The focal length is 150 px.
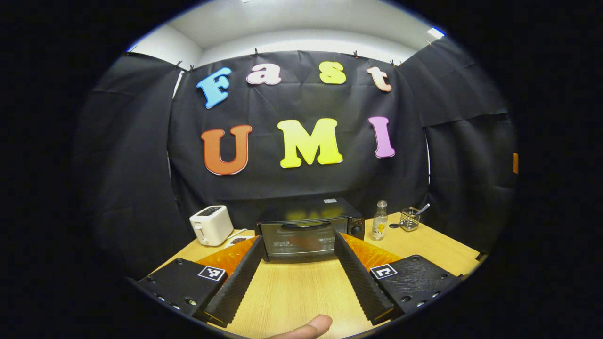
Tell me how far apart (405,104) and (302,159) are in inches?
34.51

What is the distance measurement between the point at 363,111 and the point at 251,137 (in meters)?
0.698

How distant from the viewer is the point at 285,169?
32.08 inches

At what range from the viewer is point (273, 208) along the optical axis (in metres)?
0.553

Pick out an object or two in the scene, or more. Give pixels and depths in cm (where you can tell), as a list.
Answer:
- white toaster (211, 224): 51.3 cm
- black electric oven (308, 231): 43.4 cm
- small bottle (379, 227): 48.5 cm
- wooden table (292, 292)
- wire holder (409, 219)
- small plate (237, 241)

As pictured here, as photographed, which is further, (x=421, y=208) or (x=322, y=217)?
(x=421, y=208)

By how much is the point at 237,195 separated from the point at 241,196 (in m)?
0.026

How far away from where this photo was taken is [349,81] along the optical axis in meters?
0.805

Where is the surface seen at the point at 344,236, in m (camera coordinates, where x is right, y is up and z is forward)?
(0.043, -0.070, 0.129)

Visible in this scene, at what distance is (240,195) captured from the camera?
2.586 feet

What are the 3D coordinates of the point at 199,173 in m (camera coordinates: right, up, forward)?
(-0.588, -0.001, 0.750)

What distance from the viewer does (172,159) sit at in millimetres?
679

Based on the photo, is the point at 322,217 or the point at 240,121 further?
the point at 240,121

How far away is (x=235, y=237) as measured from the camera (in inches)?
24.28

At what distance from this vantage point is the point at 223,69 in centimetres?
72.4

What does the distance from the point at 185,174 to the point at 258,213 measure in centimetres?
53.0

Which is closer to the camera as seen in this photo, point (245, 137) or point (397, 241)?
point (397, 241)

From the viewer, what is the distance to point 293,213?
48.8 centimetres
